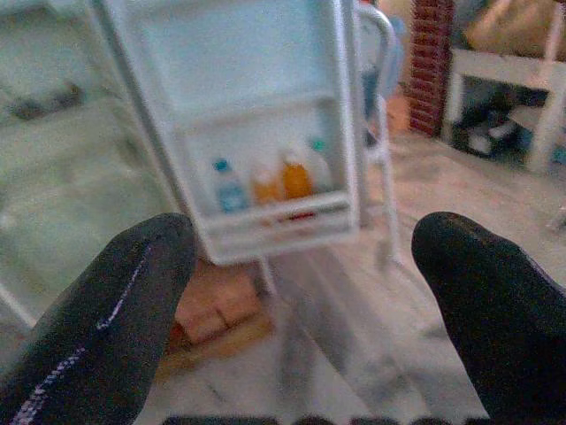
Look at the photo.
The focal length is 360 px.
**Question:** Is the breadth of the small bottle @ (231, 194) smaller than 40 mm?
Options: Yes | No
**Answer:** No

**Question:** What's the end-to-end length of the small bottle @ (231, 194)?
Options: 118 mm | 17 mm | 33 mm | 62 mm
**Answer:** 118 mm

